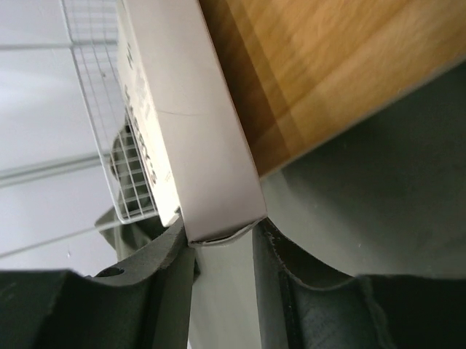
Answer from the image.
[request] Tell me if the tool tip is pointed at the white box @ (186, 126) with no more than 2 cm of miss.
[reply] no
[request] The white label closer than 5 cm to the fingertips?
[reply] no
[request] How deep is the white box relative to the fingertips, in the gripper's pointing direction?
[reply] Close to 1.6 cm.
